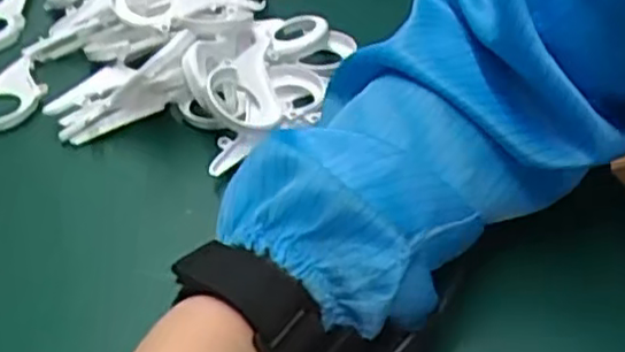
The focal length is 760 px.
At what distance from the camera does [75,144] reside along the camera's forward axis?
0.45 m

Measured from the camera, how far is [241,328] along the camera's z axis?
0.26 meters

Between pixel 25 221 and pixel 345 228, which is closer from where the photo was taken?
pixel 345 228

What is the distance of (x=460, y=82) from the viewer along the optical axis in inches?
12.97

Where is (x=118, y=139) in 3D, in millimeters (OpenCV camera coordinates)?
(-112, -21, 454)

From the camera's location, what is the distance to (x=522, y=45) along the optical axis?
0.995ft

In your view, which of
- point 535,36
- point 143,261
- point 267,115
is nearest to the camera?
point 535,36

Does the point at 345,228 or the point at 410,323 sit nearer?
the point at 345,228

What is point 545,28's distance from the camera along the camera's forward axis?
31.1 cm

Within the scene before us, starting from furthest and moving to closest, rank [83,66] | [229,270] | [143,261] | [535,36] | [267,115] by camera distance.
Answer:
[83,66] → [267,115] → [143,261] → [535,36] → [229,270]

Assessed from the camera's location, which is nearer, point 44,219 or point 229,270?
point 229,270

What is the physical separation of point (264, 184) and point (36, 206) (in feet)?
0.60

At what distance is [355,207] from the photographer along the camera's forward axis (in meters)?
0.28

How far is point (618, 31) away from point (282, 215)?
0.485 ft

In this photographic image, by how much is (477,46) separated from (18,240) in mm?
250

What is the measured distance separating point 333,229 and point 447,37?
12.1cm

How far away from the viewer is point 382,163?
305 millimetres

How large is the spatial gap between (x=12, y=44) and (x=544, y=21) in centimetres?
36.4

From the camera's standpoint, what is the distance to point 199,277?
267 millimetres

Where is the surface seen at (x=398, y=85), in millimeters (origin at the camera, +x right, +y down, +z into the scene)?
(38, -40, 335)

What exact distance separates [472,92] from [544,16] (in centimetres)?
4.3

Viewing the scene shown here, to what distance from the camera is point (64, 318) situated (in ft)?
1.16

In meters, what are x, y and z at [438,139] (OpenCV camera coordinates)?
(0.054, -0.016, 0.322)
